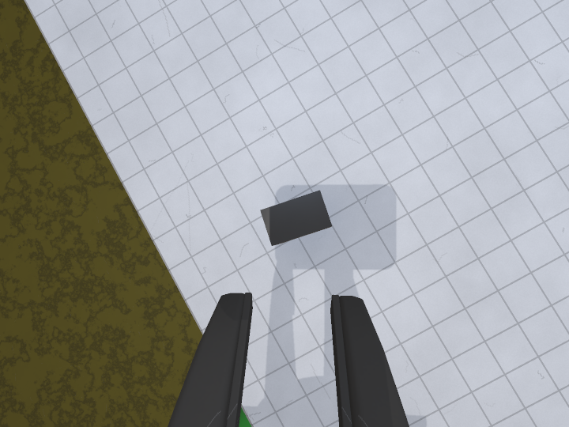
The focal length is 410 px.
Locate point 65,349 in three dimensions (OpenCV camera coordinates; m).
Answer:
(-0.669, 0.417, 1.260)

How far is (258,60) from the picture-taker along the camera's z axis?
0.977 ft

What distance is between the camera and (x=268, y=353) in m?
0.287

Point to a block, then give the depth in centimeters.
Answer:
[295, 218], 25.4 centimeters

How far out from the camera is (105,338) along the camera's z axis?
1250 millimetres

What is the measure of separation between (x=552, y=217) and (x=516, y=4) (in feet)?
0.485

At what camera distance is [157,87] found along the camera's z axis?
0.304 metres

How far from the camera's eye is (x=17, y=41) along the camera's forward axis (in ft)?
4.346

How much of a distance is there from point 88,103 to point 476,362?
0.331 m

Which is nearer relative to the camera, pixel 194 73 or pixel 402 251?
pixel 402 251

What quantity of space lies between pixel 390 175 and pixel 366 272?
0.227 feet

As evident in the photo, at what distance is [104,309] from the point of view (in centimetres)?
125.4

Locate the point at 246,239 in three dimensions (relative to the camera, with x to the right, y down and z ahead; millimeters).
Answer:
(-27, 19, 292)

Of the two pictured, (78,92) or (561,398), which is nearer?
(561,398)

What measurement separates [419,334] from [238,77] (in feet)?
0.721

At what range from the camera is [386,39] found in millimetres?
290

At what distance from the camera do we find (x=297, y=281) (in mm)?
287

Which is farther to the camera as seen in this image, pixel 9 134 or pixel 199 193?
pixel 9 134
